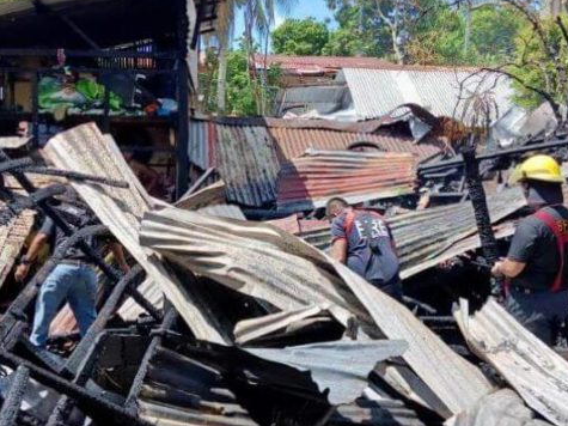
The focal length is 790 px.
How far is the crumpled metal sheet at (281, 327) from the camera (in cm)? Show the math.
Opposite edges: (233, 335), (328, 313)
Real size ≈ 39.9 cm
Apparent size = √((328 − 233)² + (335 − 313)²) = 98 px
Depth = focal length × real size ÷ apparent size = 790 × 39.9 ÷ 98 = 321.6 cm
